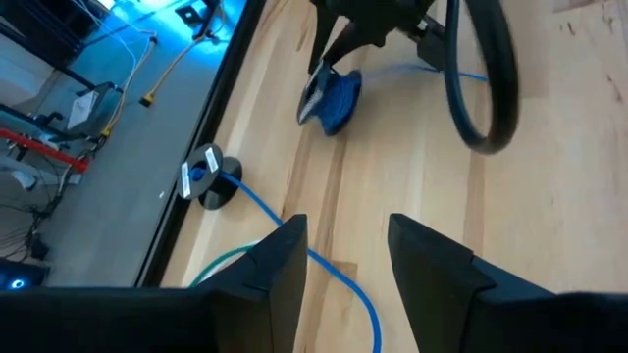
In the real world, how wide is the black two-flanged spool? A rough figure will do. Tell me briefly. Just about 7 cm.
Camera distance of the black two-flanged spool? A rough figure will do. Tell me briefly. Depth: 34 cm.
